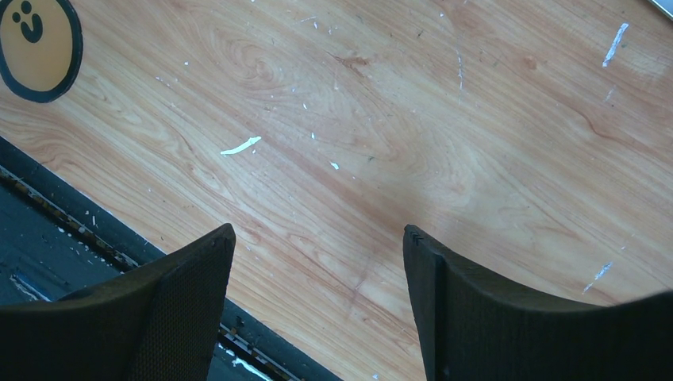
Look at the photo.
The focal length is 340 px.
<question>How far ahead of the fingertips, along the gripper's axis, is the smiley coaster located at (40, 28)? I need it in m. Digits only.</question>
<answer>0.184</answer>
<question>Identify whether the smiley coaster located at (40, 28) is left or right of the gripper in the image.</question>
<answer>left</answer>
